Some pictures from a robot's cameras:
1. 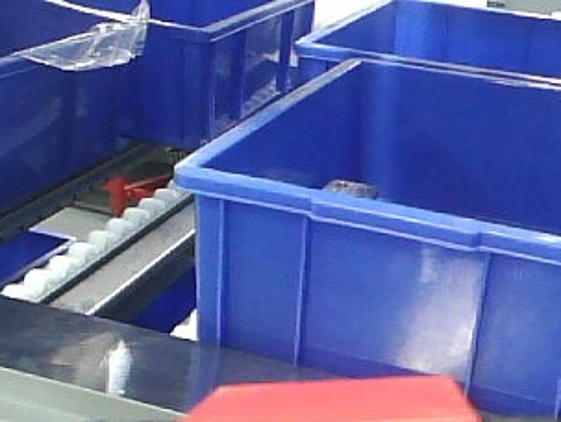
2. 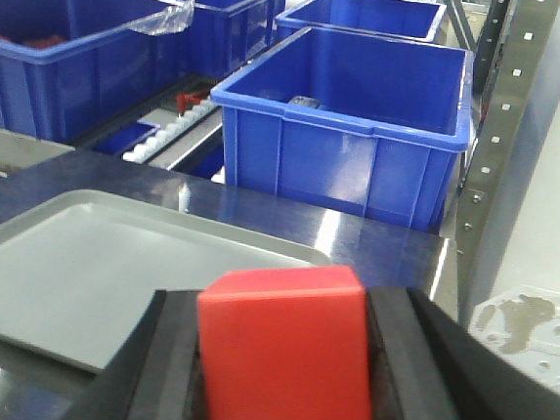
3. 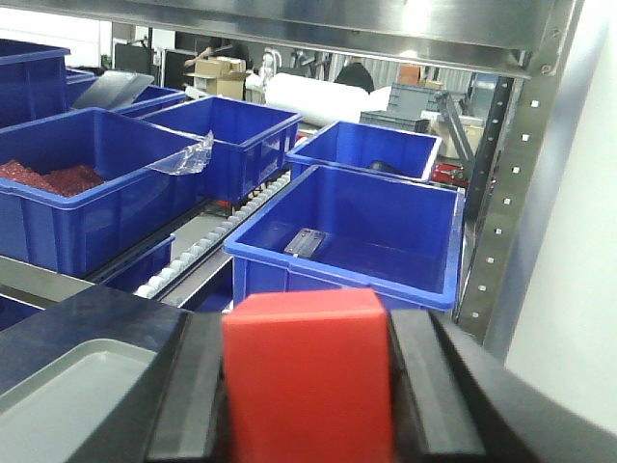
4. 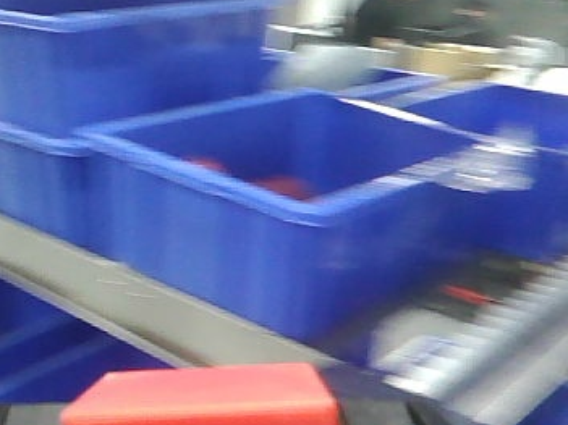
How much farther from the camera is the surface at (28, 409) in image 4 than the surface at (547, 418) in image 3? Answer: 3.9 cm
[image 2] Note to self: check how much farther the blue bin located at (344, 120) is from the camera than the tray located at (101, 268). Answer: approximately 11.5 cm
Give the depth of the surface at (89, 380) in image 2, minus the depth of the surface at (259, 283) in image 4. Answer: -44.1 cm
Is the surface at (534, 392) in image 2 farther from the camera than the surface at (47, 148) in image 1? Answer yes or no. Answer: no
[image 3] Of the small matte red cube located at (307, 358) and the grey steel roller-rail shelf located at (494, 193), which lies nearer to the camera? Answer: the small matte red cube
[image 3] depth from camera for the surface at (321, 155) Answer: approximately 139.5 cm
